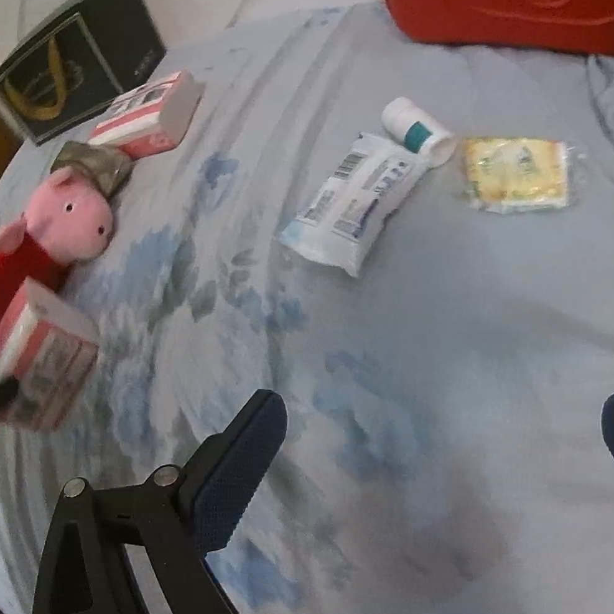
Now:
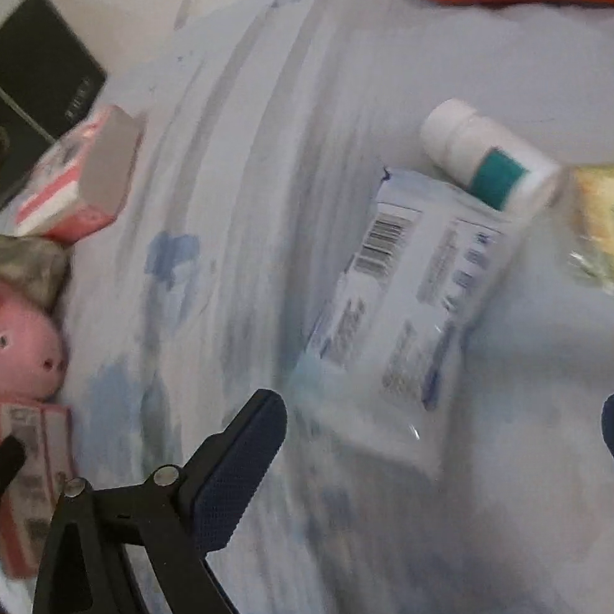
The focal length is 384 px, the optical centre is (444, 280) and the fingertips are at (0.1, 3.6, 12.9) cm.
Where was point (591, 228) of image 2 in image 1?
[467, 168]
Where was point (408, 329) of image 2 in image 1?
[354, 201]
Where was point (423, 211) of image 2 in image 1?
[375, 151]
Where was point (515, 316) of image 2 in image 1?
[416, 211]
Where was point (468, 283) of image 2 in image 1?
[389, 182]
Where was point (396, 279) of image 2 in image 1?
[353, 180]
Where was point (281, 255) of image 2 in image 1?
[288, 176]
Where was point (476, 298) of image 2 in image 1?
[395, 195]
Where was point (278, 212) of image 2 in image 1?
[292, 153]
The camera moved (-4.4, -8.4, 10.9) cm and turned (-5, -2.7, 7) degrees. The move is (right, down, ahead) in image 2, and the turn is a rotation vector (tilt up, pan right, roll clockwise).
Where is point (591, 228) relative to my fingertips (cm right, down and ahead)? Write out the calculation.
Same point in image 1: (467, 168)
Lens distortion: too large to triangulate
Depth by eye: about 15.1 cm
Right of the camera: about 6.1 cm
Down from the camera: about -2.2 cm
From the fingertips = (right, down, depth) - fingertips = (6.1, -2.2, 15.1) - (0.1, 3.6, 12.9) = (6.0, -5.8, 2.2) cm
Between the fingers? no
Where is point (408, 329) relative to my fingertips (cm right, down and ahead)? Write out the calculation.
Same point in image 1: (354, 201)
Lens distortion: small
Without the rotation = (354, 201) rotated by (5, 2.7, -7) degrees = (360, 177)
Shift in y = 177 - 329 = -152 px
Pixels from centre = 177 - 280 = -103 px
Depth = (focal length * move down - pixels from centre * move ahead) / shift = (384 * (-8.4) - (-103) * 10.9) / (-152) = (-3225.6 - (-1122.7)) / (-152) = -2102.9 / (-152) = 13.8 cm
Right of the camera = (x - centre x) * depth / focal length = (408 - 444) * 13.8 / 384 = -1.3 cm
Down from the camera = (y - centre y) * depth / focal length = (329 - 280) * 13.8 / 384 = 1.8 cm
From the fingertips = (right, down, depth) - fingertips = (-1.3, 1.8, 13.8) - (0.1, 3.6, 12.9) = (-1.4, -1.8, 0.9) cm
Between the fingers? maybe
